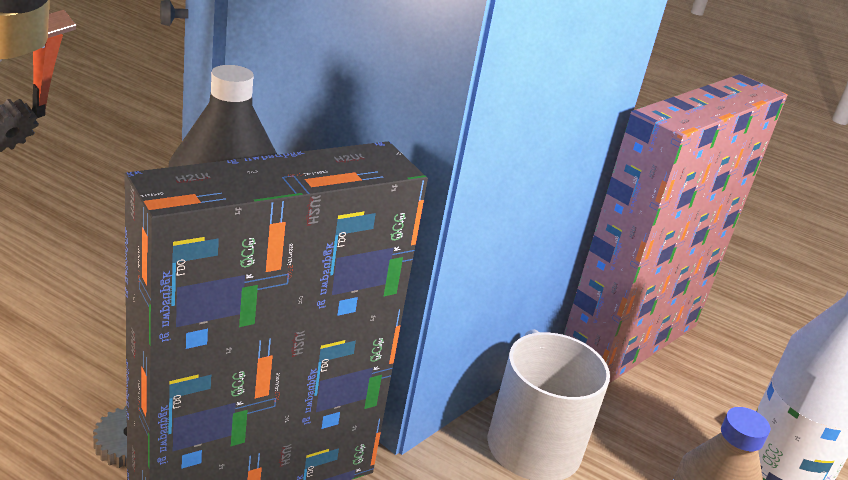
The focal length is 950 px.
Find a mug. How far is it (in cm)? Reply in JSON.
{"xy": [541, 418], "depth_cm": 79.0}
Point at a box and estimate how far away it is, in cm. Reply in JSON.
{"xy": [670, 217], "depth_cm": 85.6}
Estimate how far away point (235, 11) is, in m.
0.784
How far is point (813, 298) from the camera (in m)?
1.160
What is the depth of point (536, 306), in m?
0.894
